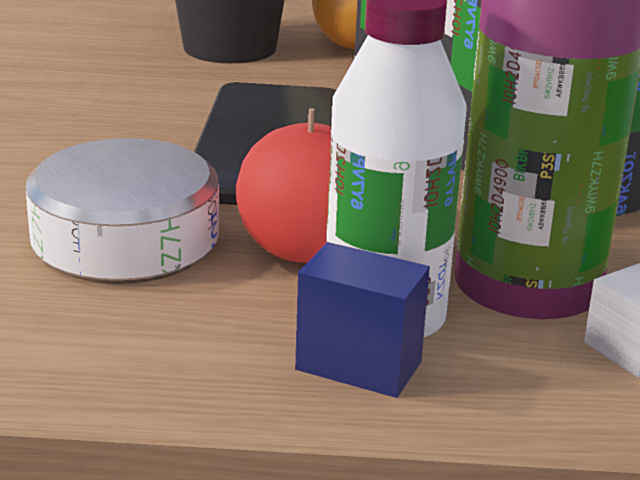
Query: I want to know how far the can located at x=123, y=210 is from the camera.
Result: 509 millimetres
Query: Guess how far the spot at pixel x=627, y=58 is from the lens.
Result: 464 millimetres
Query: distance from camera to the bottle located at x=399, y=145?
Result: 450 millimetres
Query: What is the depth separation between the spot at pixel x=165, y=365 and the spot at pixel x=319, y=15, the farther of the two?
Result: 312 millimetres
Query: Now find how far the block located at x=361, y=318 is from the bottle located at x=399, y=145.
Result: 65 millimetres
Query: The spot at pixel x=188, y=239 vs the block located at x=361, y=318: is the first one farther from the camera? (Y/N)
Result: Y
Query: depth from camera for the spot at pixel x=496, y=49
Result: 471 millimetres
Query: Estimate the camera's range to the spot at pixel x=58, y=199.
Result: 516 millimetres
